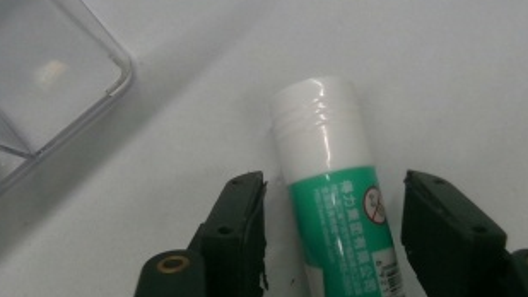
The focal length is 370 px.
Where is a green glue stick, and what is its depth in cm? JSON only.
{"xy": [327, 163], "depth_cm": 9.5}
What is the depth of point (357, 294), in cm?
9.0
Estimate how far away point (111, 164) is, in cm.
11.8
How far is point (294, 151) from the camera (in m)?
0.099
